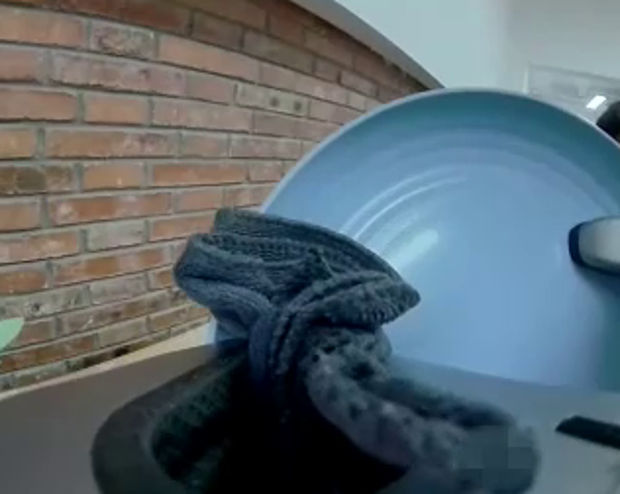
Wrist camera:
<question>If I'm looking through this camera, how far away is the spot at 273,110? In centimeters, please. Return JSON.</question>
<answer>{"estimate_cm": 67.1}</answer>
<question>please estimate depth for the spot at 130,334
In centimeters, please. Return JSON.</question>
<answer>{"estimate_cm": 62.2}</answer>
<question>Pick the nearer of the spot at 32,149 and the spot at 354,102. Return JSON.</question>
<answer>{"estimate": "spot at 32,149"}</answer>
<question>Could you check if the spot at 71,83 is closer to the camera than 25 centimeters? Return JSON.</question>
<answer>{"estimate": false}</answer>
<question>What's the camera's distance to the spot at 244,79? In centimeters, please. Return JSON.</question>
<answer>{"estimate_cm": 57.2}</answer>
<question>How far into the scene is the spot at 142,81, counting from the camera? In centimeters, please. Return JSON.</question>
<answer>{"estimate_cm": 41.7}</answer>
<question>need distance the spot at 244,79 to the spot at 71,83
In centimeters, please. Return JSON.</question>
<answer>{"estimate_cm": 35.4}</answer>
